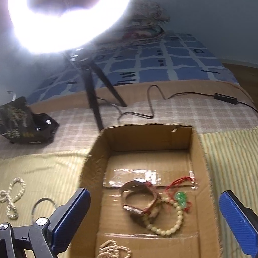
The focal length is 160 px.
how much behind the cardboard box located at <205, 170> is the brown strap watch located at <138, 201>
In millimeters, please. 42 millimeters farther.
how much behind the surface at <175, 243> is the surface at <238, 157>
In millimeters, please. 73 millimeters farther.
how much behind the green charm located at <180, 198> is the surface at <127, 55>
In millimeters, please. 598 millimeters farther.
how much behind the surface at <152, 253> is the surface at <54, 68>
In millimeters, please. 786 millimeters farther.
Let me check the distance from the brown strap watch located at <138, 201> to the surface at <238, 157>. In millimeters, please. It's about 205 millimeters.
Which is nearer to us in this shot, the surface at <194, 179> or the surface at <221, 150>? The surface at <194, 179> is closer.
